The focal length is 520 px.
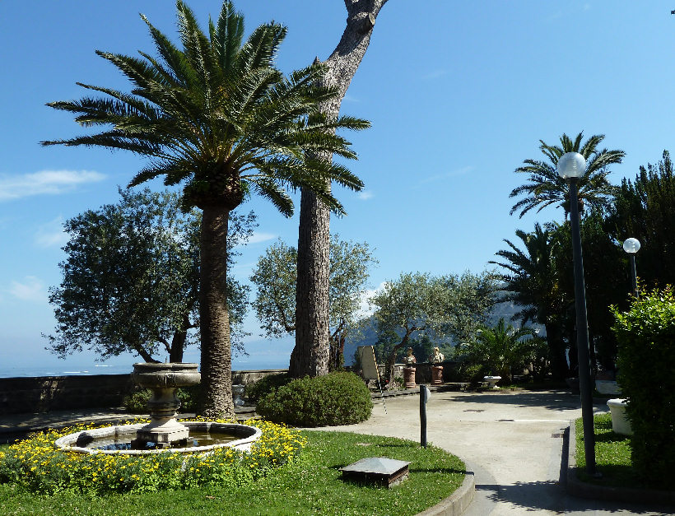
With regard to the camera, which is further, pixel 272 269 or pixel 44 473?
pixel 272 269

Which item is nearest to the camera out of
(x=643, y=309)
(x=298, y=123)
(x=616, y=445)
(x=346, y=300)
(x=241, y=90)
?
(x=643, y=309)

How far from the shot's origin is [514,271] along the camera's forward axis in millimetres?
31000

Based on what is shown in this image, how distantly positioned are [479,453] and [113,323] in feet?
46.1

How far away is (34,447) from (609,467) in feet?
26.5

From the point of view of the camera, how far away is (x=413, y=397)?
68.1 feet

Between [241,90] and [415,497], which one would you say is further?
[241,90]

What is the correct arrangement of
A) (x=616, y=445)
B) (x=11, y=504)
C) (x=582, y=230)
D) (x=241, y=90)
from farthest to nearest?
(x=582, y=230)
(x=241, y=90)
(x=616, y=445)
(x=11, y=504)

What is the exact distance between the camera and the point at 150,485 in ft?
20.0

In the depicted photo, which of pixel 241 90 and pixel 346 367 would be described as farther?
pixel 346 367

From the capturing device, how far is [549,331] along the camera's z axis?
28266 millimetres

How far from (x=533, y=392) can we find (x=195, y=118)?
17.8 meters

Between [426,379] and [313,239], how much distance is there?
14.6 meters

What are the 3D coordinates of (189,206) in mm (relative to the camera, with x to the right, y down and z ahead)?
(-4174, -1465, 14656)

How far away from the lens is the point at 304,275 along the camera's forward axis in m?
15.8

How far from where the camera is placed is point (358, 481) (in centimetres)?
649

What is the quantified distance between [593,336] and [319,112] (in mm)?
16435

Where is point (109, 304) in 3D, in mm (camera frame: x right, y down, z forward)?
(-8199, 1690, 18688)

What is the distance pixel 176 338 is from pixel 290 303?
6.75 meters

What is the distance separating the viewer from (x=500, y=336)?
2612 centimetres

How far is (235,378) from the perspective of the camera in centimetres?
2017

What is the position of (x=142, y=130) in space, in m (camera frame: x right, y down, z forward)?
(-4.56, -2.99, 12.14)

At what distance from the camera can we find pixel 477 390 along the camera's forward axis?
2425cm
